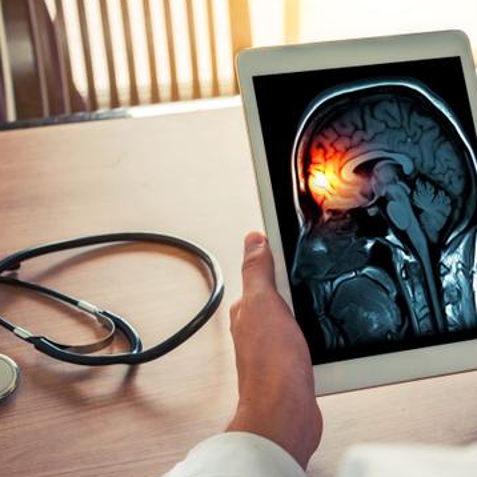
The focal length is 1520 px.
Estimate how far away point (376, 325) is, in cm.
108.5
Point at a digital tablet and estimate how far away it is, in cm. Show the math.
Location: (384, 208)
Opposite edges: (333, 43), (435, 373)
Span in the image = sqrt((435 - 333)^2 + (373 - 43)^2) = 345 px
Physical span ≈ 25.2 cm
Distance = focal length * physical span / span in the image = 1520 * 25.2 / 345 = 111.0 cm
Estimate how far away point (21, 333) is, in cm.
112.6
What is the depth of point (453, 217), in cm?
111.6
